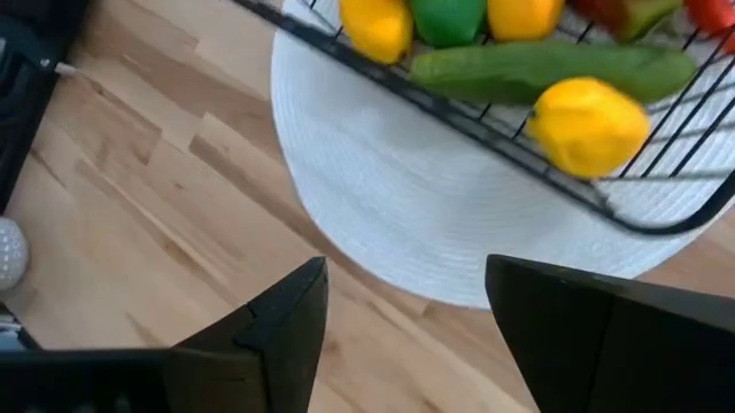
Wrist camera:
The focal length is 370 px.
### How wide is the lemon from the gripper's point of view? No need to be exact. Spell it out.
six centimetres

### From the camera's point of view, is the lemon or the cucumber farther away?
the cucumber

